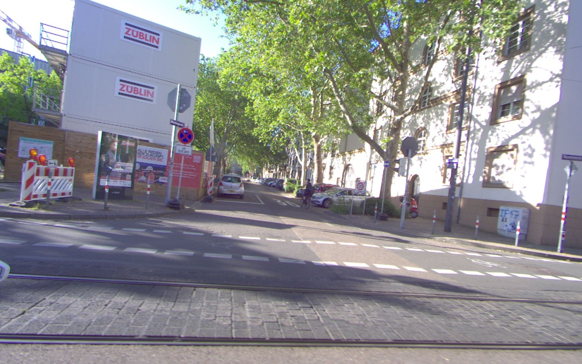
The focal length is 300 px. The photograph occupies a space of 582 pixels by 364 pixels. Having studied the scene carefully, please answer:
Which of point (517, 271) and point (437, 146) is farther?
point (437, 146)

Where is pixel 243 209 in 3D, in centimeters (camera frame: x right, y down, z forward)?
(-219, 124, 1397)

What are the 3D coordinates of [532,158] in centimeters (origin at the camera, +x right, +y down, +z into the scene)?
(1075, -101, 1338)

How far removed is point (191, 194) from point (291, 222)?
6654 millimetres

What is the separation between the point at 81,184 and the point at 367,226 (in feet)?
43.4

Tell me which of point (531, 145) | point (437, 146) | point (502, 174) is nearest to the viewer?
point (531, 145)

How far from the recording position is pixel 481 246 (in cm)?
1108

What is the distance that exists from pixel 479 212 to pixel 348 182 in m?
19.9

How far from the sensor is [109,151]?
430 inches

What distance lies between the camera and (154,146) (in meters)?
15.2

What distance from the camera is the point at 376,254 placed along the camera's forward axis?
7353 millimetres

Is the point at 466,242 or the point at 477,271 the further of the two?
the point at 466,242

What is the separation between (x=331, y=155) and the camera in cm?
4231

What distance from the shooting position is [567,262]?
1006 cm

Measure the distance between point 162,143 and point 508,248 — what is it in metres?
16.9

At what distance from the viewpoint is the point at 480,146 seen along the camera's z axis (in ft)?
53.7

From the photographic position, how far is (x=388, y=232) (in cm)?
1191

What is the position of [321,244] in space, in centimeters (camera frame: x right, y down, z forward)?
(79, 157, 774)

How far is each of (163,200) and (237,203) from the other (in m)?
3.93

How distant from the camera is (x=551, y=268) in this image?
332 inches

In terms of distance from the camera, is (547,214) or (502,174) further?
(502,174)

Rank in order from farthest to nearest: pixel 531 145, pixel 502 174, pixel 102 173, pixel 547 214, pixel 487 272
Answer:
pixel 502 174
pixel 531 145
pixel 547 214
pixel 102 173
pixel 487 272

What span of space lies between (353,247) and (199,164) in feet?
34.4
